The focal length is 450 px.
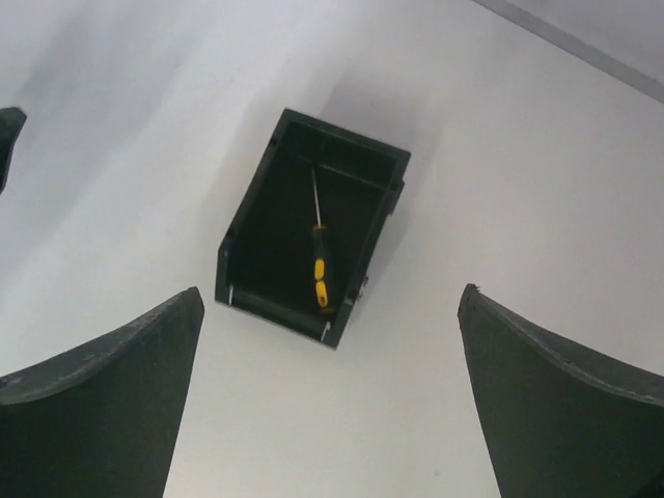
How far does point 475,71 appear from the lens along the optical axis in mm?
481

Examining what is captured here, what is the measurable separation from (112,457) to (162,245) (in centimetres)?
38.1

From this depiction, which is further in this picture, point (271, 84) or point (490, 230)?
point (271, 84)

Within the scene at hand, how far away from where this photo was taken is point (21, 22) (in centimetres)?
49.9

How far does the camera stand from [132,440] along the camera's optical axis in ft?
0.319

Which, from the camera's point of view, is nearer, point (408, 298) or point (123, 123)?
point (408, 298)

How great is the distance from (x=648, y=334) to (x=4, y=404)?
20.07 inches

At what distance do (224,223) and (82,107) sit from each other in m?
0.205

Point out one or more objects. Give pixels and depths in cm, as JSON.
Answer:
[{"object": "bin", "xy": [247, 230], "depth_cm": 39.7}, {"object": "screwdriver", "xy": [317, 268], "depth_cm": 42.2}]

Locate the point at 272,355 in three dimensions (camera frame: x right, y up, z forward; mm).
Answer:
(-56, -101, 424)

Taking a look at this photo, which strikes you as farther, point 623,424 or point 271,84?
point 271,84

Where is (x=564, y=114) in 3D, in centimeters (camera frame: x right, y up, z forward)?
(24.7, 14.3, 47.0)

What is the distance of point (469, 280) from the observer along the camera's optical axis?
436 millimetres

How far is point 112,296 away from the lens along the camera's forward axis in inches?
17.18

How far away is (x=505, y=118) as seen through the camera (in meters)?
0.469

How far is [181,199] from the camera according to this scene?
45.5 cm

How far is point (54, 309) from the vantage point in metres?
0.434

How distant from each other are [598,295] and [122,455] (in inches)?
17.96
